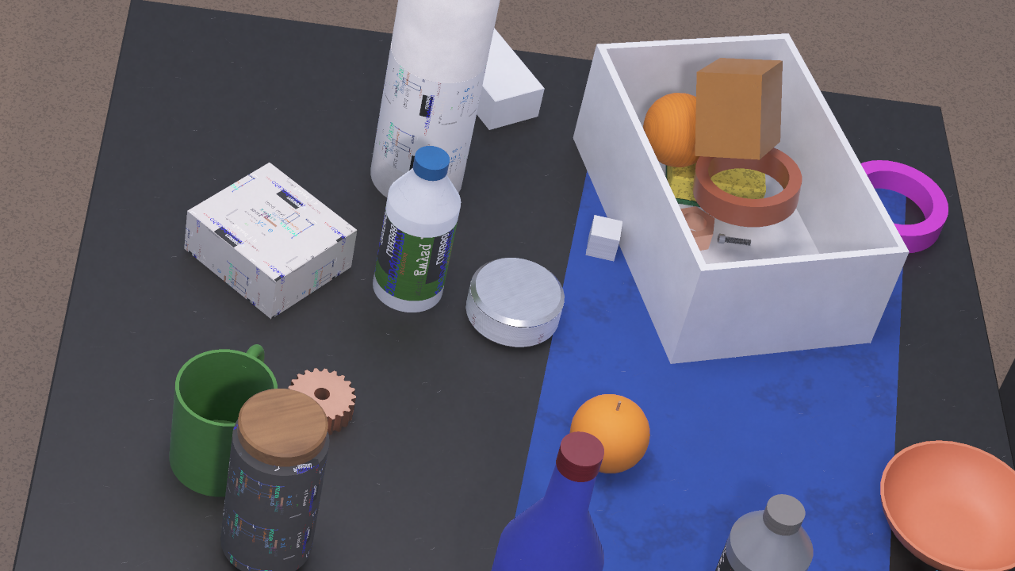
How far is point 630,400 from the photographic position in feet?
5.931

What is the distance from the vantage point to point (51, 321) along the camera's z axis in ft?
8.853

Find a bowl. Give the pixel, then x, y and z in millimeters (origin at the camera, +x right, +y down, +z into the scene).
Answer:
(951, 506), at (384, 191, 1853)

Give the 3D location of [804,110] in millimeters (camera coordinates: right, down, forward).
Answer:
(285, -168, 2055)

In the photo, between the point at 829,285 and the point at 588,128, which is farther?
the point at 588,128

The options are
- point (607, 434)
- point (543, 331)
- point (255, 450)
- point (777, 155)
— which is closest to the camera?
point (255, 450)

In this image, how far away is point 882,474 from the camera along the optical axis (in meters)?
1.819

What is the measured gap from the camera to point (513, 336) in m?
1.888

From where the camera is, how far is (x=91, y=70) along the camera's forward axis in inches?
119.59

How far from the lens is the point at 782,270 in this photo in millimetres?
1866

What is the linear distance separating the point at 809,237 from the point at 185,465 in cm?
67.5

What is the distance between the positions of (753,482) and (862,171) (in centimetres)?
32.1

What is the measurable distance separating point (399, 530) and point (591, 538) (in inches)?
11.51

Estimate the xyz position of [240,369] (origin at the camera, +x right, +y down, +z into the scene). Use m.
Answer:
(-0.216, 0.068, 1.739)

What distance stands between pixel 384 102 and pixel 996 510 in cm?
65.3

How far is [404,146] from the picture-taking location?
1.958 metres

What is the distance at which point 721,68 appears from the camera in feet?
6.423

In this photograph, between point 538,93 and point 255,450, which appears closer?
point 255,450
